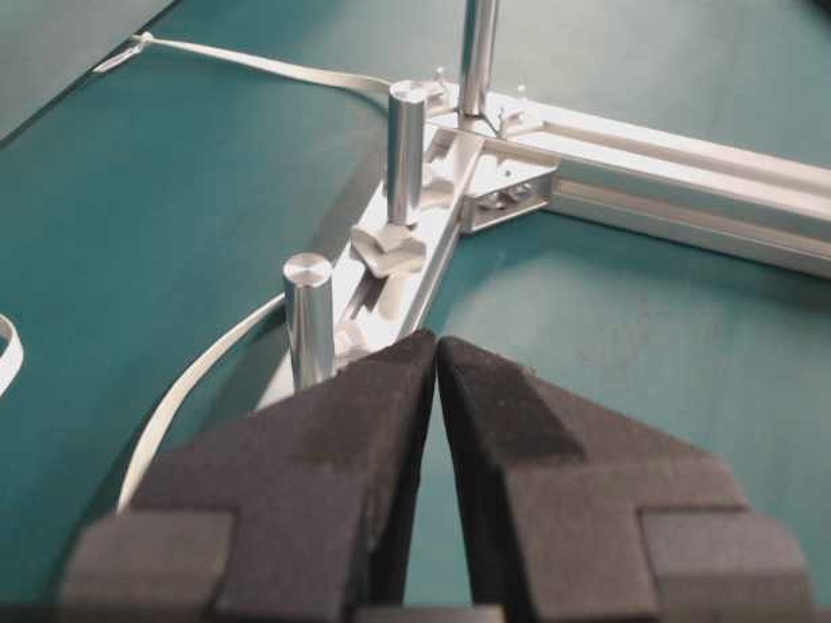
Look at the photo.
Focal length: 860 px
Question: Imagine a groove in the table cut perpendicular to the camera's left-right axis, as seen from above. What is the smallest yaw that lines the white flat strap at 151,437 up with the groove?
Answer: 26 deg

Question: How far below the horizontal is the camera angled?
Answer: 45 deg

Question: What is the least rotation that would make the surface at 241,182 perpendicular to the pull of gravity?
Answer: 0 deg

